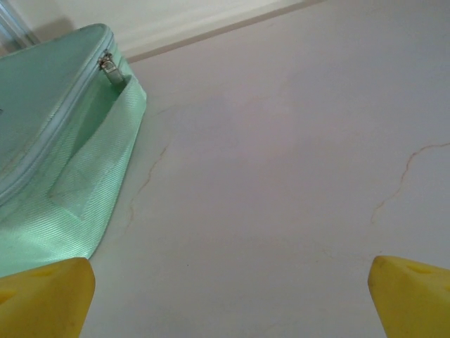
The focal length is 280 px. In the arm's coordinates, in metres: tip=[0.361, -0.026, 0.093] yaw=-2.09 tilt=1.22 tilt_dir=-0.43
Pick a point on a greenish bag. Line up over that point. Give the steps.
Greenish bag: at (72, 96)
Spot straight below the gripper: (267, 329)
Offset right in the picture ≈ -0.120 m
Offset up in the picture ≈ 0.144 m
Picture right, in the arm's axes = (cos(yaw), sin(yaw)) = (cos(-2.09), sin(-2.09)) = (-0.496, -0.868)
Picture up, in the arm's axes = (-sin(yaw), cos(yaw)) = (0.868, -0.496)
Move = offset right * picture right + offset up * picture up = -0.120 * (-0.496, -0.868) + 0.144 * (0.868, -0.496) = (0.185, 0.033) m
Target = tip + move = (0.361, -0.026) + (0.185, 0.033) = (0.546, 0.007) m
Length of the move = sqrt(0.185^2 + 0.033^2) = 0.188 m
Lined up already (within 0.02 m)? 0.188 >= 0.02, so no
